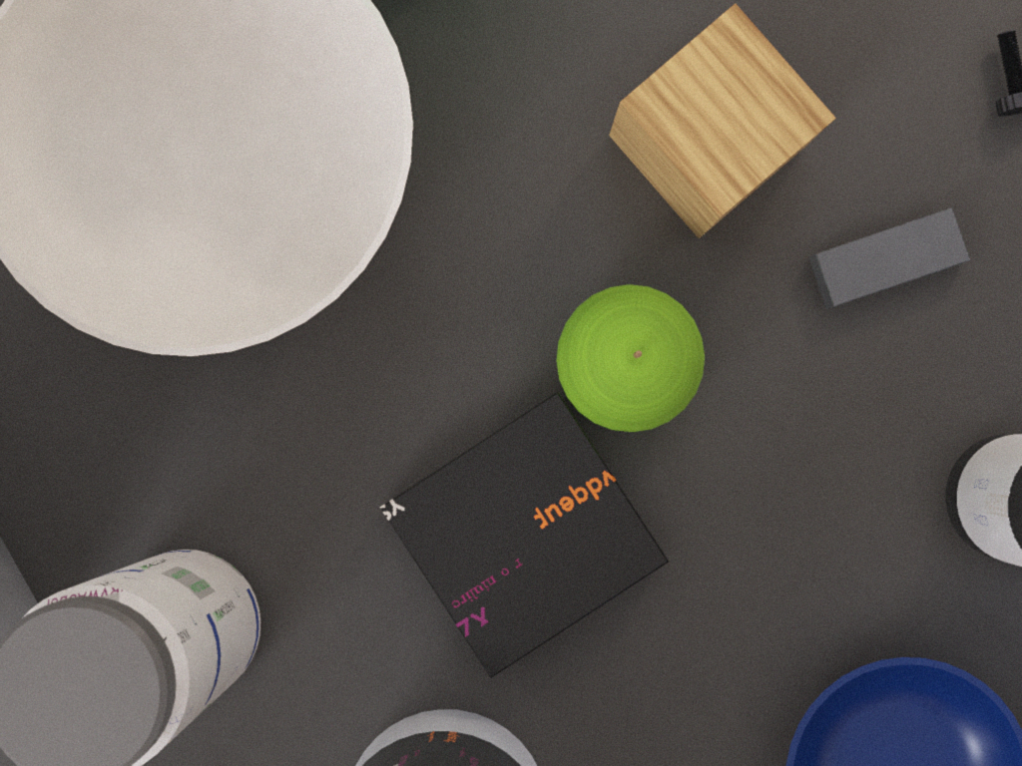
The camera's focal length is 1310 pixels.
the bolt seen at <1011, 75> → the spot at <1013, 541> length (millimeters):
204
measured distance the block seen at <718, 121> to the jar seen at <124, 660> (millimeters):
297
nearer the camera, the block seen at <718, 121> or the jar seen at <124, 660>:
jar
camera depth of the bolt seen at <1011, 75> (millimeters):
565
depth of the spot at <996, 301> (millimeters):
574
the spot at <916, 36> depth value (millimeters):
577
depth at the spot at <798, 700> (millimeters):
569
the spot at <1013, 541> depth value (millimeters):
501
